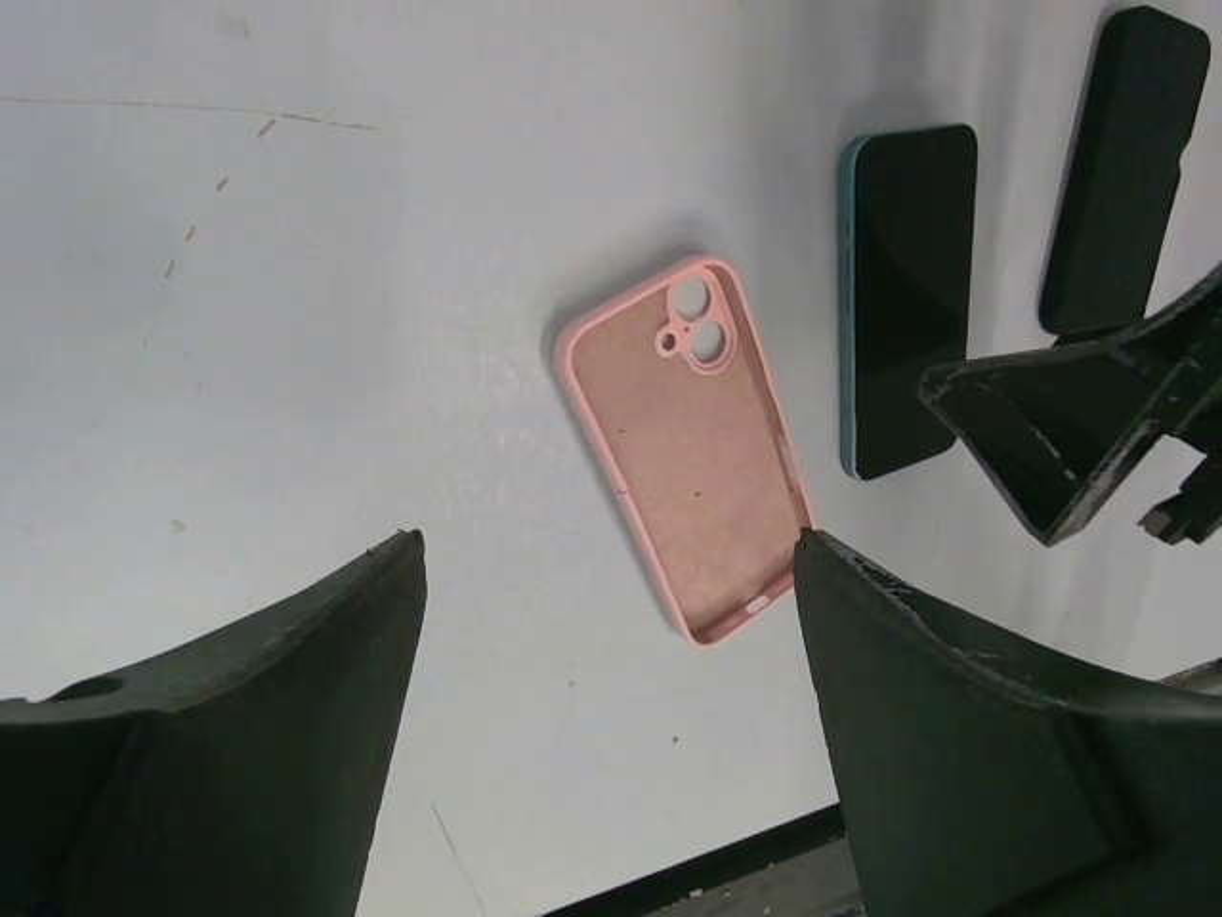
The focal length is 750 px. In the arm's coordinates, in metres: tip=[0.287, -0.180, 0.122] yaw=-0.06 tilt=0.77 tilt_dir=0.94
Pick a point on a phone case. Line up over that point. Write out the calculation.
Phone case: pixel (680, 415)
Going straight down, the gripper lands at: (450, 442)
Error right in the picture ~ 0.089 m
Error up in the picture ~ 0.000 m
Picture right, in the arm's axes = (cos(yaw), sin(yaw)) = (cos(-0.06), sin(-0.06)) = (0.998, -0.060)
Picture up, in the arm's axes = (-sin(yaw), cos(yaw)) = (0.060, 0.998)
Move = error right * picture right + error up * picture up = 0.089 * (0.998, -0.060) + 0.000 * (0.060, 0.998) = (0.089, -0.005) m
New position = tip + move = (0.287, -0.180) + (0.089, -0.005) = (0.376, -0.185) m
Length of the move = sqrt(0.089**2 + (-0.005)**2) = 0.089 m
Lined up to begin with (within 0.02 m)? 0.089 >= 0.02, so no
